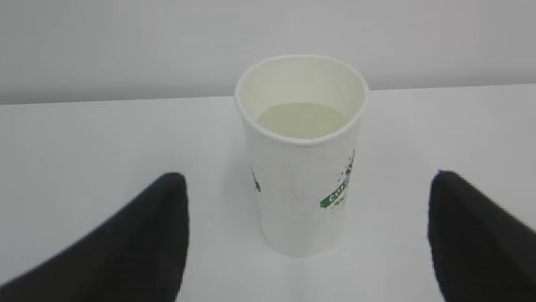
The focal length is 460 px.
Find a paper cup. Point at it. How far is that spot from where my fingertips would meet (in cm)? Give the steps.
Where the fingertips would meet: pixel (308, 206), depth: about 12.0 cm
Paper cup: pixel (301, 174), depth: about 25.0 cm
Forward = object depth - fingertip depth = 25.0 - 12.0 = 13.0 cm
Right of the fingertips: about -0.2 cm
Down from the fingertips: about 1.7 cm
Total distance = sqrt(forward^2 + right^2 + down^2) = sqrt(13.0^2 + (-0.2)^2 + 1.7^2) = 13.1 cm
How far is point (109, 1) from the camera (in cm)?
42.4
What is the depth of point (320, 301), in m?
0.28
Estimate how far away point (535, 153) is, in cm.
39.8
